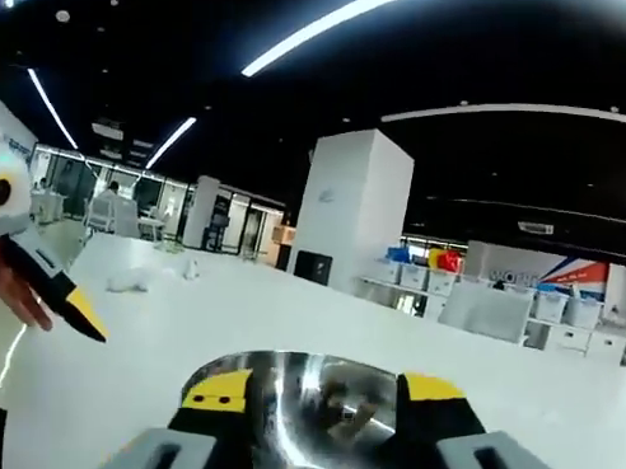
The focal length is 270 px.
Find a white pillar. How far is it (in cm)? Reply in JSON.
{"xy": [358, 184], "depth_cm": 301.7}
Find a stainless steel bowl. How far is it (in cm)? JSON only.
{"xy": [323, 409], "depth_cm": 20.0}
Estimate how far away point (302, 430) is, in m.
0.186
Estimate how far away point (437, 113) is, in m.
2.528
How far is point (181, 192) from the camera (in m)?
5.713
